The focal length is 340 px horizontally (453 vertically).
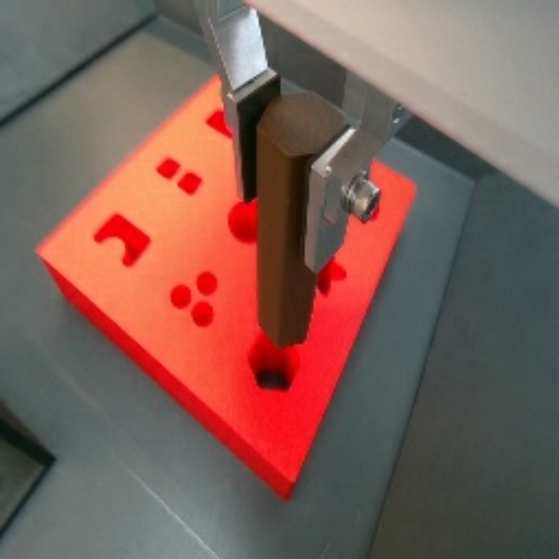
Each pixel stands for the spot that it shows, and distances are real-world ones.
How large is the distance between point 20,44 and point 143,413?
1.258ft

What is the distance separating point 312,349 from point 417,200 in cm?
22.0

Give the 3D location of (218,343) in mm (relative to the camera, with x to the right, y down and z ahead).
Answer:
(-42, 33, 234)

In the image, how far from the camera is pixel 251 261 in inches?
10.50

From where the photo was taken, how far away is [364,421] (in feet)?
0.882

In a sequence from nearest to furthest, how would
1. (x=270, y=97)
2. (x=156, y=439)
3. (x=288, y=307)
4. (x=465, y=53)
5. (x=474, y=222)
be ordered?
(x=465, y=53) < (x=270, y=97) < (x=288, y=307) < (x=156, y=439) < (x=474, y=222)

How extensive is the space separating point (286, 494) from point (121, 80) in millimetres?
429

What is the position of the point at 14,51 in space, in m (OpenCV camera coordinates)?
(-0.315, -0.203, 0.397)

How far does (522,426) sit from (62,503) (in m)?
0.302

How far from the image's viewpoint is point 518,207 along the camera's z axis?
33.0 cm

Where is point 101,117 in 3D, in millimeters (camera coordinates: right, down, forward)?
(-215, -147, 406)

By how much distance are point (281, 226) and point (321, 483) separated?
165mm

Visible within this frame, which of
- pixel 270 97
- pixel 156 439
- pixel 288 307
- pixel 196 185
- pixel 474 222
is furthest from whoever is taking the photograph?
pixel 474 222

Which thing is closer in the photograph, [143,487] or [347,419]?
[143,487]

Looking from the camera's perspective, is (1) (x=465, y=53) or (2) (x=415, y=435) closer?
(1) (x=465, y=53)

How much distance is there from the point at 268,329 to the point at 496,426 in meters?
0.156

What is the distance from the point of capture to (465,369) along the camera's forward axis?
261 mm

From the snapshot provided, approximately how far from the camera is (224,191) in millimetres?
297

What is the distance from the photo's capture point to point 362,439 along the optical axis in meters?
0.263

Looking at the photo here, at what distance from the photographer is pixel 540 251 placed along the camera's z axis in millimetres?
282

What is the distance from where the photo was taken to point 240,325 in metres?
0.242

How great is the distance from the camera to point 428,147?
16.26 inches

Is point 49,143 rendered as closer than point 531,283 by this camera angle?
No
